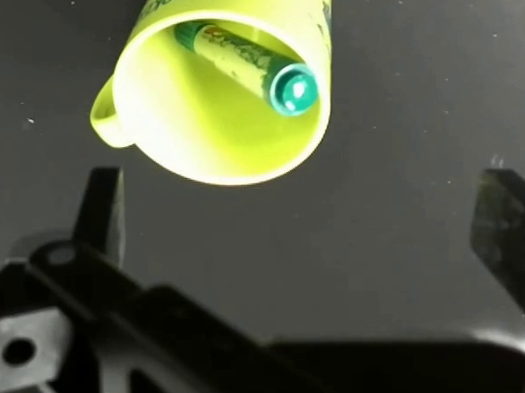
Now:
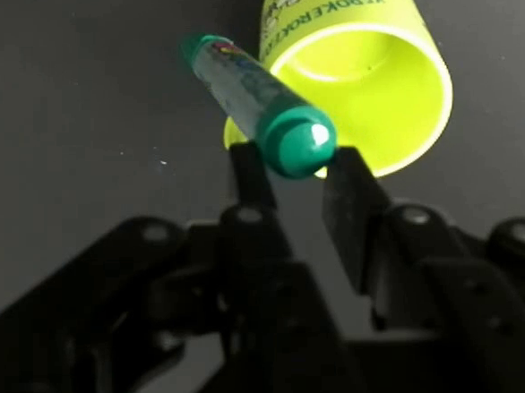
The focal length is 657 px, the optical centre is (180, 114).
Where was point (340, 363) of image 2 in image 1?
on the gripper
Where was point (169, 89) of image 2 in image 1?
[58, 41]
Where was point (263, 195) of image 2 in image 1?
on the gripper
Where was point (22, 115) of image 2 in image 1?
out of view
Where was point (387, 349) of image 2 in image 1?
on the gripper
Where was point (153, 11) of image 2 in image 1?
out of view
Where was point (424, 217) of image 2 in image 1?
on the gripper
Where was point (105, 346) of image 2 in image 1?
on the gripper
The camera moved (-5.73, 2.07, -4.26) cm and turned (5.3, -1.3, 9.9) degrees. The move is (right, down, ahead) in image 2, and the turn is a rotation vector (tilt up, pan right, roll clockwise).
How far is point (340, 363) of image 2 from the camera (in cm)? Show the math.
Same point in image 1: it moves with the camera, so can't triangulate
Depth by eye ≈ 8.1 cm
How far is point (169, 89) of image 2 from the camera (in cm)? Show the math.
Same point in image 1: (58, 41)
Lens distortion: small
Corrected for the turn = (58, 41) rotated by (-5.3, 1.3, -9.9) degrees = (68, 122)
Parallax in x = 68 - 169 = -101 px
Pixels from centre = 68 - 180 = -112 px
Depth = (focal length * move right - pixels from centre * move ahead) / parallax = (657 * (-5.73) - (-112) * (-4.26)) / (-101) = (-3764.61 - 477.12) / (-101) = -4241.73 / (-101) = 42.0 cm
